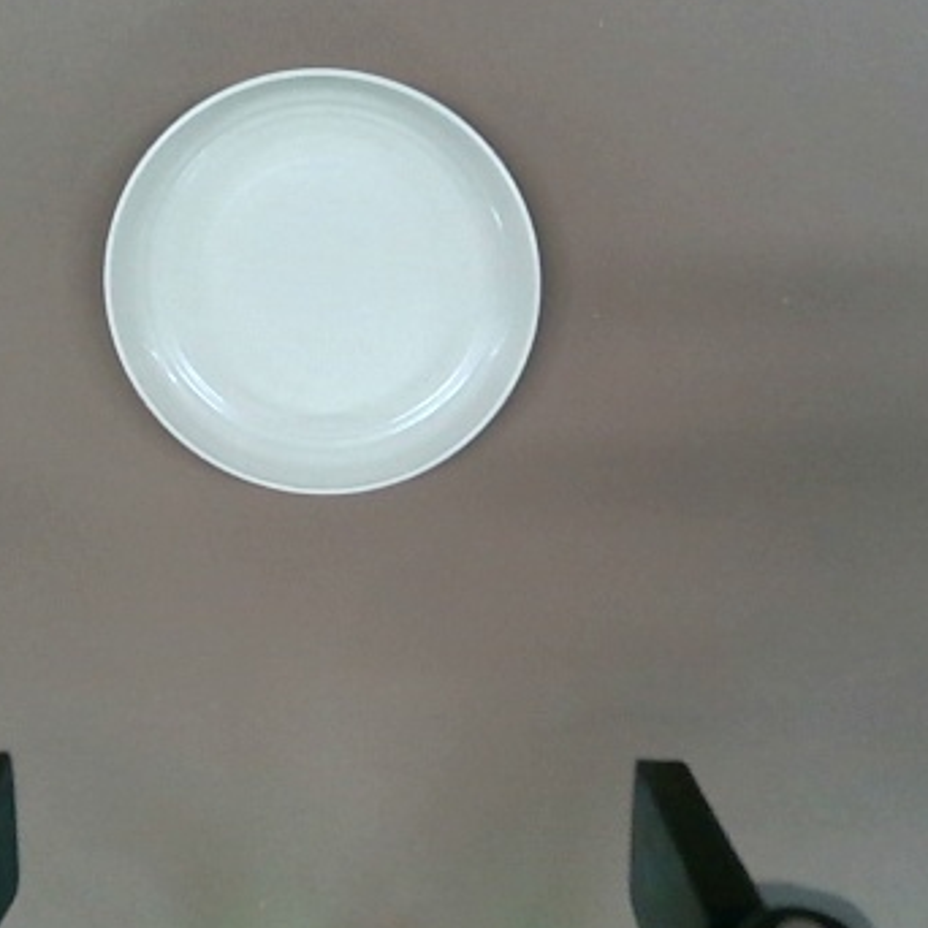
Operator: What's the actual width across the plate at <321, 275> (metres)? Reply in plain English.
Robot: 0.198 m wide.
